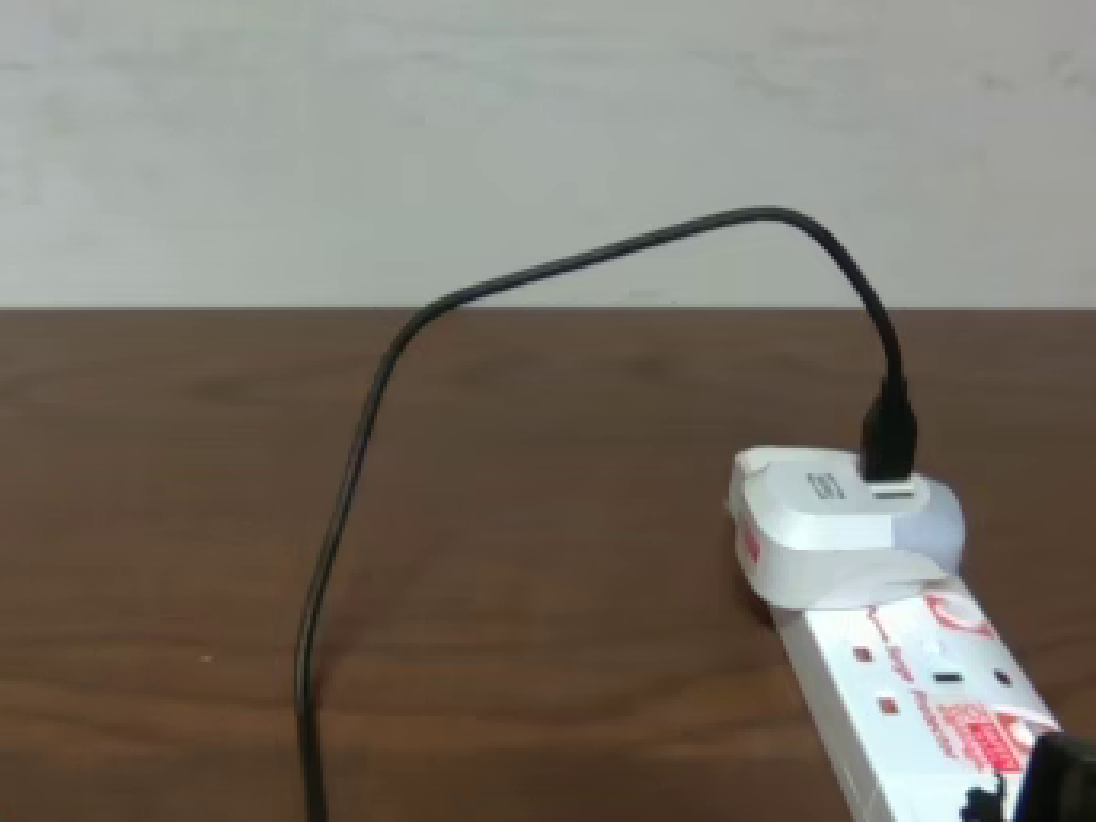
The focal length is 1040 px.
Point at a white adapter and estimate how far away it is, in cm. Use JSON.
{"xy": [928, 708], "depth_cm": 29.8}
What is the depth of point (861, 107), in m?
0.569
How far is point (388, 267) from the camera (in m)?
0.613
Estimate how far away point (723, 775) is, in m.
0.313
